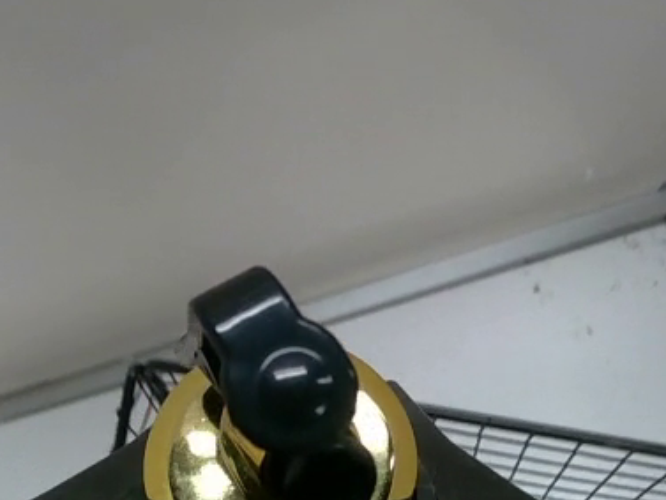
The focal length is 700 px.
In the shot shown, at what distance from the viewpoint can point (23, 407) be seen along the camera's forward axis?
0.46 metres

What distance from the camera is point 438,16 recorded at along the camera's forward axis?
14.01 inches

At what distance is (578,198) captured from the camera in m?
0.52

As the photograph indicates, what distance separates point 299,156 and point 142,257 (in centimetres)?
11.2

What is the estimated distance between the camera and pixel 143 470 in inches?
3.70

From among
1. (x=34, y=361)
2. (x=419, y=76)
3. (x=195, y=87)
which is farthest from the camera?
(x=34, y=361)

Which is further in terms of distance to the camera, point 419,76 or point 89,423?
point 89,423

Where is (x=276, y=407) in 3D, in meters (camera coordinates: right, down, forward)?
(-0.007, 0.020, 0.086)

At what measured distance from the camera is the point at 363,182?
431 millimetres

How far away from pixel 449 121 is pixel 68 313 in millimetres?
261

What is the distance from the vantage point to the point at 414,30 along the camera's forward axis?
1.173 feet

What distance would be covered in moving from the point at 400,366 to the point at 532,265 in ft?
0.41

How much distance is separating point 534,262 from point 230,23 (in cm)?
28.4

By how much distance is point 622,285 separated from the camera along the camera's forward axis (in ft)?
1.58

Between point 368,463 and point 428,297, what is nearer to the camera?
point 368,463

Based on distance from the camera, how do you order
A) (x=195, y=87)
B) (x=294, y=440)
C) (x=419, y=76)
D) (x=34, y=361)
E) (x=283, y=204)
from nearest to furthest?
(x=294, y=440), (x=195, y=87), (x=419, y=76), (x=283, y=204), (x=34, y=361)

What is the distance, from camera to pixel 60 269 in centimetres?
40.3

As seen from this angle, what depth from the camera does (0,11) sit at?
28.4cm

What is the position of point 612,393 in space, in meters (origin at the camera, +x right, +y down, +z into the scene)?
(0.177, 0.091, 0.437)

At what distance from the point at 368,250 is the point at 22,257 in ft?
0.72

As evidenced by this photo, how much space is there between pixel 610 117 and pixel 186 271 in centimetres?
29.1

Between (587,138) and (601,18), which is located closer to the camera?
(601,18)

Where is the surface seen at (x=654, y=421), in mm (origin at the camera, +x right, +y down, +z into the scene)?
(198, 106, 423)
